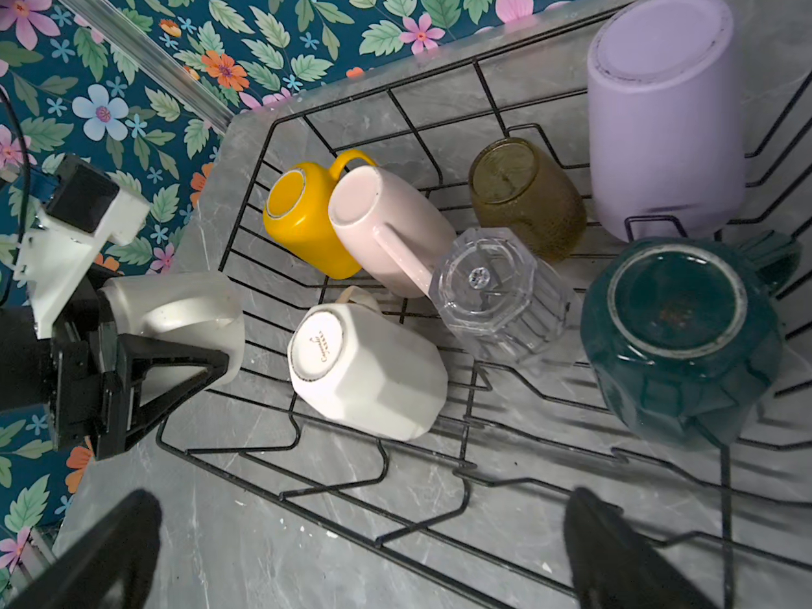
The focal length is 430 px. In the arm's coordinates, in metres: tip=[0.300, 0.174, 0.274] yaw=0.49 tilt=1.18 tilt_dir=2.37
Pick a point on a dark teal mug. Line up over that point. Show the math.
Dark teal mug: pixel (681, 336)
Spot straight below the gripper: (605, 555)
Gap right in the picture ≈ 0.075 m
Gap up in the picture ≈ 0.062 m
Picture right, in the arm's axes = (cos(yaw), sin(yaw)) = (cos(0.49), sin(0.49)) = (0.882, 0.471)
Picture up, in the arm's axes = (-sin(yaw), cos(yaw)) = (-0.471, 0.882)
Move = gap right × picture right + gap up × picture up = 0.075 × (0.882, 0.471) + 0.062 × (-0.471, 0.882) = (0.037, 0.090) m
Goal = tip + move = (0.300, 0.174) + (0.037, 0.090) = (0.337, 0.264) m
Distance to move = √(0.037² + 0.090²) = 0.097 m
Already lined up (within 0.02 m)? 0.097 ≥ 0.02, so no
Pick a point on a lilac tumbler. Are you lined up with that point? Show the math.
Lilac tumbler: pixel (661, 107)
Spot straight below the gripper: (605, 555)
Gap right in the picture ≈ 0.105 m
Gap up in the picture ≈ 0.164 m
Picture right, in the arm's axes = (cos(yaw), sin(yaw)) = (cos(0.49), sin(0.49)) = (0.882, 0.471)
Picture up, in the arm's axes = (-sin(yaw), cos(yaw)) = (-0.471, 0.882)
Move = gap right × picture right + gap up × picture up = 0.105 × (0.882, 0.471) + 0.164 × (-0.471, 0.882) = (0.015, 0.194) m
Goal = tip + move = (0.300, 0.174) + (0.015, 0.194) = (0.315, 0.368) m
Distance to move = √(0.015² + 0.194²) = 0.195 m
Lined up (within 0.02 m)? 0.195 ≥ 0.02, so no
